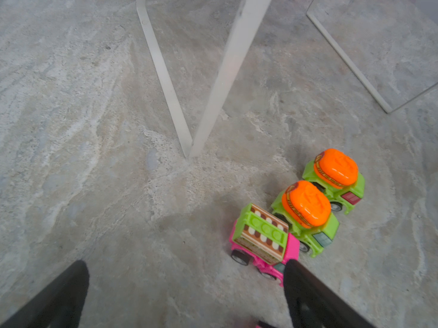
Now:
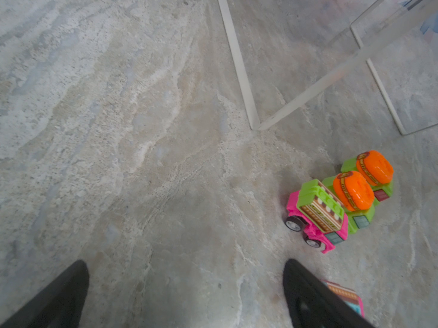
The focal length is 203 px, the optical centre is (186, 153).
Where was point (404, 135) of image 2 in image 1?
[390, 112]
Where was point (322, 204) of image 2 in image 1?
[255, 234]
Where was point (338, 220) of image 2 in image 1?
[278, 250]
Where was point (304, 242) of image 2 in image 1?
[259, 275]
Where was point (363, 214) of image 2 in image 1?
[321, 230]
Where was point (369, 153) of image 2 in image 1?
[324, 153]
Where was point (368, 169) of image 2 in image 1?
[326, 172]
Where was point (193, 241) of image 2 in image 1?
[112, 305]
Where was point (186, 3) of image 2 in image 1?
[108, 47]
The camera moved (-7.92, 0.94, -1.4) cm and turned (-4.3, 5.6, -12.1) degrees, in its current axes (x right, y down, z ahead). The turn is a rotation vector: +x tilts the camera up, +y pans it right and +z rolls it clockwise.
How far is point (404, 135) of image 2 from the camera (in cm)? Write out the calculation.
In image 1: (390, 112)
Lens distortion: small
Without the rotation = (390, 112) rotated by (4.3, -5.6, 12.1) degrees = (360, 139)
Disparity in x = 360 − 404 = -44 px
Pixels from centre = 360 − 186 = 174 px
Depth = (focal length × move right − pixels from centre × move ahead) ÷ disparity = (203 × (-7.92) − 174 × (-1.4)) ÷ (-44) = (-1607.76 − (-243.6)) ÷ (-44) = -1364.16 ÷ (-44) = 31.0 cm
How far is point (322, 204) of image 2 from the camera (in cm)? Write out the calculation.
In image 1: (255, 234)
Lens distortion: small, but non-square pixels can throw off triangulation
Estimated depth ≈ 14.8 cm
